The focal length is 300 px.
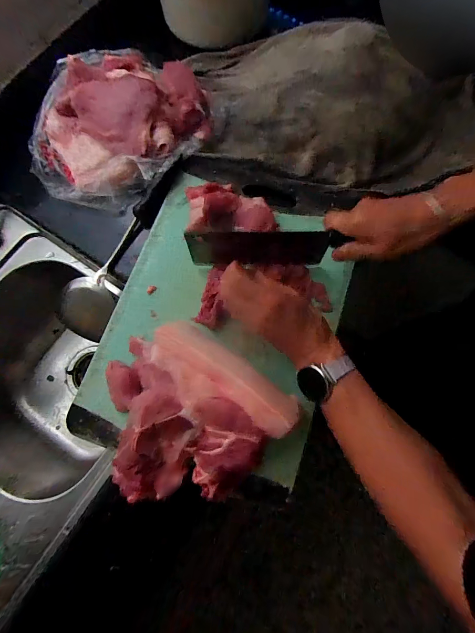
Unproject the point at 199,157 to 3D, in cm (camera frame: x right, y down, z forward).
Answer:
(-6.0, -25.0, 46.3)

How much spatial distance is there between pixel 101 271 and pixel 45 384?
12.84 inches

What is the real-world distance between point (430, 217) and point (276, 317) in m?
0.183

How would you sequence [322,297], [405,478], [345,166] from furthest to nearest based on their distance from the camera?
[345,166]
[322,297]
[405,478]

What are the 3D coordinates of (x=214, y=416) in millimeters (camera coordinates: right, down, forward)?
(-24, 104, 306)

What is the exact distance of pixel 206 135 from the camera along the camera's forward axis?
0.470m

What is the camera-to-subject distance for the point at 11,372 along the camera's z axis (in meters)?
0.574

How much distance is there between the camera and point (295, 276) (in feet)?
1.350

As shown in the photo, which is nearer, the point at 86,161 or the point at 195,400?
the point at 195,400

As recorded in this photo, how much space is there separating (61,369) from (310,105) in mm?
649

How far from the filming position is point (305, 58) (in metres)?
0.433

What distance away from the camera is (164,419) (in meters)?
0.307

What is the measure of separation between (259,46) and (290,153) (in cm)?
20.4

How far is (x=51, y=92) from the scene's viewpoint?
45.9 centimetres

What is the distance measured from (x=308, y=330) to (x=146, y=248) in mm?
265

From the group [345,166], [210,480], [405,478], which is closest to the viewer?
[405,478]

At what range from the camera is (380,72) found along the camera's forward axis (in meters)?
0.424

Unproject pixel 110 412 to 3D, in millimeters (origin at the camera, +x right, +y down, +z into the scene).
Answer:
(-163, 124, 379)

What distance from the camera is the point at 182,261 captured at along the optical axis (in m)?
0.430

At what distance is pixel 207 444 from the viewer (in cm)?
31.1

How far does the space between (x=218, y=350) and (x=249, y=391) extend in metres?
0.064

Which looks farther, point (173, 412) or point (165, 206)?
point (165, 206)
